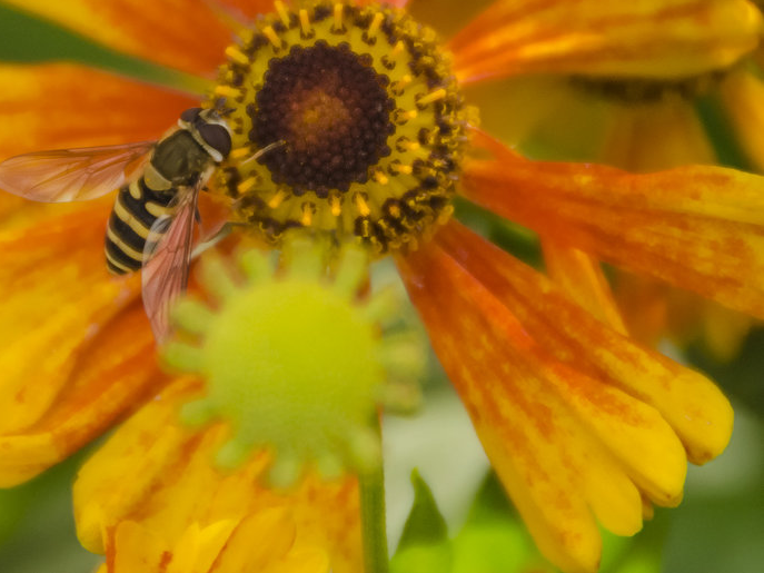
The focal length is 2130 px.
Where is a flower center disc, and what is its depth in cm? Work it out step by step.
Location: (341, 125)
Edges: (241, 38), (448, 214)
Size in the image = sqrt((448 - 241)^2 + (214 - 38)^2) = 272 px
Real size: about 1.5 cm
Distance from the camera = focal length * real size / size in the image = 2130 * 1.5 / 272 = 11.7 cm
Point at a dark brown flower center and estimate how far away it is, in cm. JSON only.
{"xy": [321, 118], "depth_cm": 11.6}
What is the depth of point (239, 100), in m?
0.123
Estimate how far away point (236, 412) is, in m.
0.093
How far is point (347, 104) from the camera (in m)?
0.118
